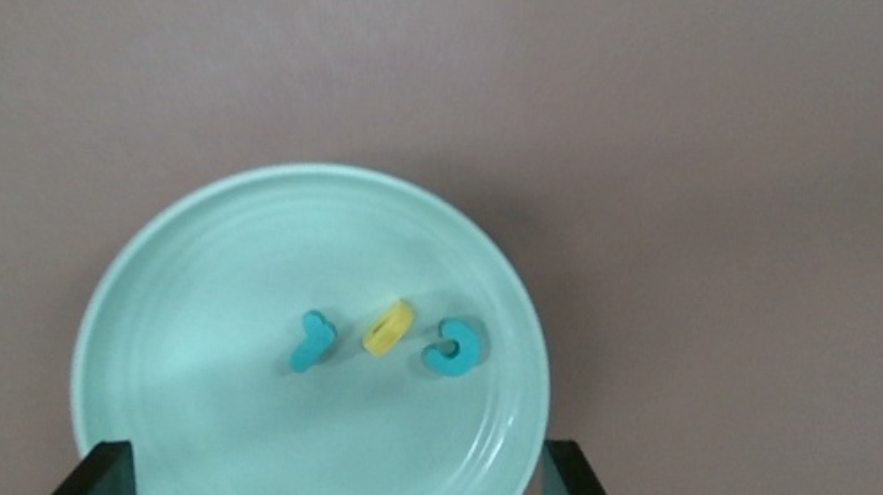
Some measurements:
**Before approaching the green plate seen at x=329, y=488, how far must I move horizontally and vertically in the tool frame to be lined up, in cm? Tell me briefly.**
Move the gripper 1.4 centimetres left and 8.1 centimetres down.

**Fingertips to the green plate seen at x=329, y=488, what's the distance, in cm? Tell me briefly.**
I'd put it at 15.9 centimetres.

